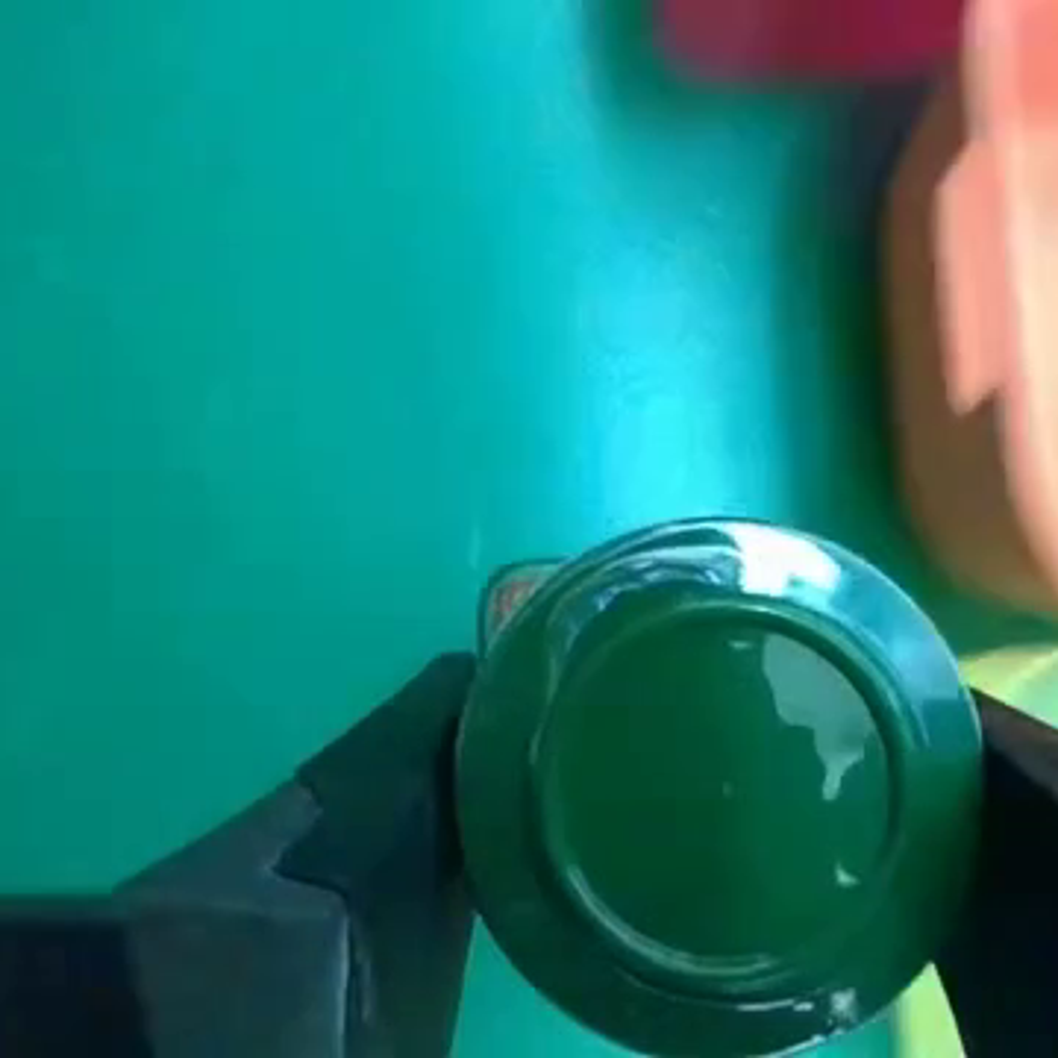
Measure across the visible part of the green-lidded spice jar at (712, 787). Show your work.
Actual size ≈ 4.4 cm
Edges: (459, 787), (977, 787)
Apparent size = 977 − 459 = 518 px
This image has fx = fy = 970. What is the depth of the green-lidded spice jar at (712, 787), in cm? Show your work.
Distance from the camera = focal length × actual size ÷ apparent size = 970 × 4.4 ÷ 518 = 8.2 cm
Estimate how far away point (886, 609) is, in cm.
8.2
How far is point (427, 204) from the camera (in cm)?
23.4
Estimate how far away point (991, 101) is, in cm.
16.3
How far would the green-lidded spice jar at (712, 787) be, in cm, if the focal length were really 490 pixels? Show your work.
Distance from the camera = focal length × actual size ÷ apparent size = 490 × 4.4 ÷ 518 = 4.2 cm
